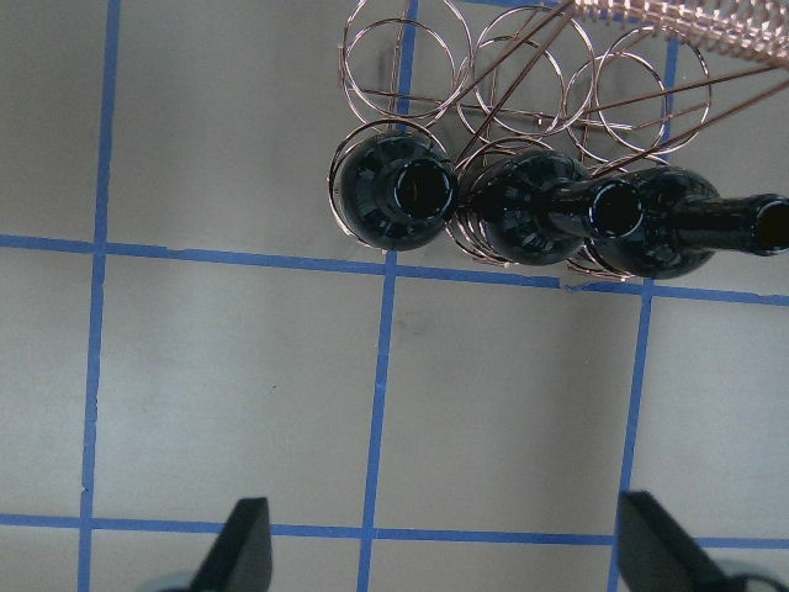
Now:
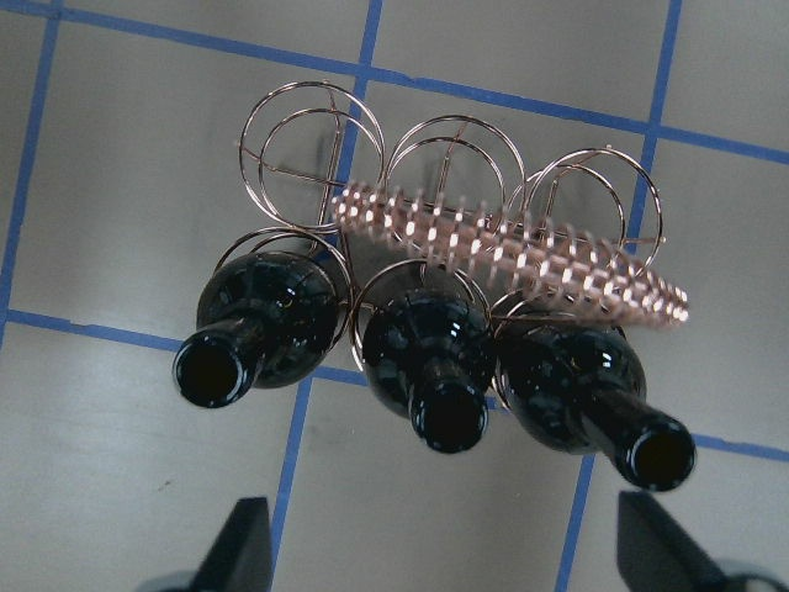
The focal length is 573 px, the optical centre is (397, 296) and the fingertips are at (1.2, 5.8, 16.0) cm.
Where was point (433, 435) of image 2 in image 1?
[603, 226]
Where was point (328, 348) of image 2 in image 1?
[447, 221]
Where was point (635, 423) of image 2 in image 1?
[748, 208]
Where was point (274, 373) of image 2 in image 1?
[408, 234]
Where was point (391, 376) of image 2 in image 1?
[512, 226]
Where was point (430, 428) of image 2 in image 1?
[601, 219]
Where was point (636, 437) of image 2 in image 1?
[757, 212]
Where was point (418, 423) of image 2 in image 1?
[588, 220]
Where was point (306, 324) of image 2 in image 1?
[442, 184]
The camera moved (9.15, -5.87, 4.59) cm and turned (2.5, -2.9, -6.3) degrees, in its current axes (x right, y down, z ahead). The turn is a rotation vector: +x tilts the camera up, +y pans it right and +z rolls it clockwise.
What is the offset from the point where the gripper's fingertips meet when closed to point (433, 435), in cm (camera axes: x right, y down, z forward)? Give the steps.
Match in image 1: (603, 226)
Lens distortion: small
With the camera's turn undone = (603, 226) rotated by (-2.5, 2.9, 6.3) degrees = (641, 275)
Disparity in x = 641 − 433 = 208 px
Pixels from centre = 641 − 397 = 244 px
Depth = (focal length × move right − pixels from centre × move ahead) / disparity = (573 × 9.15 − 244 × 4.59) / 208 = (5242.95 − 1119.96) / 208 = 4122.99 / 208 = 19.8 cm
Right of the camera = (x − centre x) × depth / focal length = (433 − 397) × 19.8 / 573 = 1.2 cm
Down from the camera = (y − centre y) × depth / focal length = (435 − 296) × 19.8 / 573 = 4.8 cm
From the fingertips = (right, down, depth) − fingertips = (1.2, 4.8, 19.8) − (1.2, 5.8, 16.0) = (0.0, -1.0, 3.8) cm
Between the fingers? no
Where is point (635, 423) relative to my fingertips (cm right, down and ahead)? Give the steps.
Match in image 1: (748, 208)
Lens distortion: small
With the camera's turn undone = (748, 208) rotated by (-2.5, 2.9, 6.3) degrees = (794, 273)
Disparity in x = 794 − 635 = 159 px
Pixels from centre = 794 − 397 = 397 px
Depth = (focal length × move right − pixels from centre × move ahead) / disparity = (573 × 9.15 − 397 × 4.59) / 159 = (5242.95 − 1822.23) / 159 = 3420.72 / 159 = 21.5 cm
Right of the camera = (x − centre x) × depth / focal length = (635 − 397) × 21.5 / 573 = 8.9 cm
Down from the camera = (y − centre y) × depth / focal length = (423 − 296) × 21.5 / 573 = 4.8 cm
From the fingertips = (right, down, depth) − fingertips = (8.9, 4.8, 21.5) − (1.2, 5.8, 16.0) = (7.7, -1.0, 5.5) cm
Between the fingers? no
